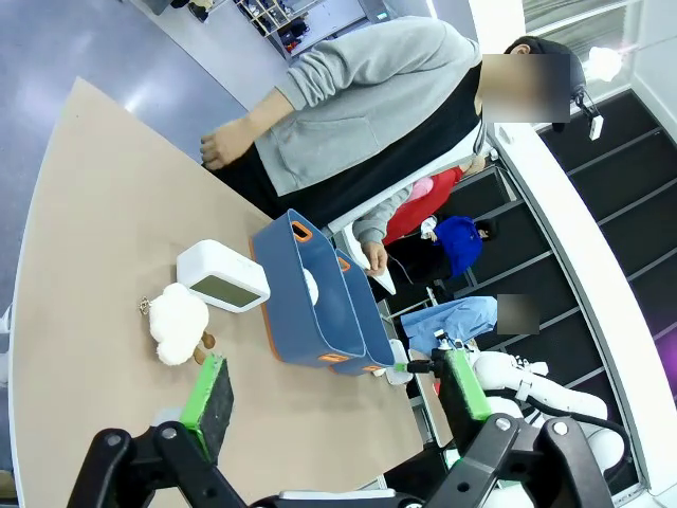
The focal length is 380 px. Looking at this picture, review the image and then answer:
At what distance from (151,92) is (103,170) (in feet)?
6.734

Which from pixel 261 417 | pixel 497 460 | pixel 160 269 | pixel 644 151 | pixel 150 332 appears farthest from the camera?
pixel 644 151

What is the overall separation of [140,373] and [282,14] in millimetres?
4504

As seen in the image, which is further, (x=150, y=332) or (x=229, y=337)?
(x=229, y=337)

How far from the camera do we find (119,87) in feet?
5.742

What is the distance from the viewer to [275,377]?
0.589 m

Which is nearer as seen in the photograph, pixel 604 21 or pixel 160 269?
pixel 160 269

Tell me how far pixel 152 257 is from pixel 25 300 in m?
0.196

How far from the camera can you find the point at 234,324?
1.812ft

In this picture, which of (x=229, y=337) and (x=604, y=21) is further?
(x=604, y=21)

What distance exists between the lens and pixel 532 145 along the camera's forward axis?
4758mm

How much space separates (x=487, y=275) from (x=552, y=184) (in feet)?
4.955

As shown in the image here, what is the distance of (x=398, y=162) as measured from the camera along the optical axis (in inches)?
35.34

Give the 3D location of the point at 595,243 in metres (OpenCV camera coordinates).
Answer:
(3.086, -0.189, 3.894)

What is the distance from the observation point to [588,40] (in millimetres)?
3332

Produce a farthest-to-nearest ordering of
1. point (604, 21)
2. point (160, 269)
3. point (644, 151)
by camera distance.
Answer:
1. point (644, 151)
2. point (604, 21)
3. point (160, 269)

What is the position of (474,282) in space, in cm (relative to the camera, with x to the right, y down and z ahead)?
(176.9, 29.0, 476.9)

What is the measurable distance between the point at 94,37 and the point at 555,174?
16.868 ft

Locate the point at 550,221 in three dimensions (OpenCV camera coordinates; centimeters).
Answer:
(267.7, -47.9, 431.8)

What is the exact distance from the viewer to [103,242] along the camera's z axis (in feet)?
1.231

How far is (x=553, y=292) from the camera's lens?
4152 mm

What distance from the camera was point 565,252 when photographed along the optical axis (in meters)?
4.088

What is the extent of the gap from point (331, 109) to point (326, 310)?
0.445m
